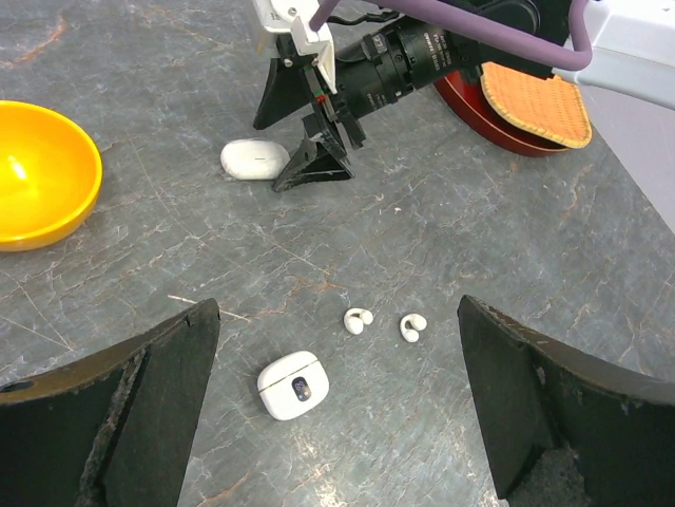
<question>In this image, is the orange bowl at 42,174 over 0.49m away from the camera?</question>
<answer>No.</answer>
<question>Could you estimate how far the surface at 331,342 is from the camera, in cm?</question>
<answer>37</answer>
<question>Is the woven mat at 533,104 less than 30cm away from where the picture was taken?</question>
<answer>No.</answer>
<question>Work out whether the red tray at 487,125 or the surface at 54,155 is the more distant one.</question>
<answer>red tray at 487,125</answer>
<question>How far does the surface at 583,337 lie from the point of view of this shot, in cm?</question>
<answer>49</answer>
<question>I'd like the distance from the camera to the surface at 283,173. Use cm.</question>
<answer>39</answer>
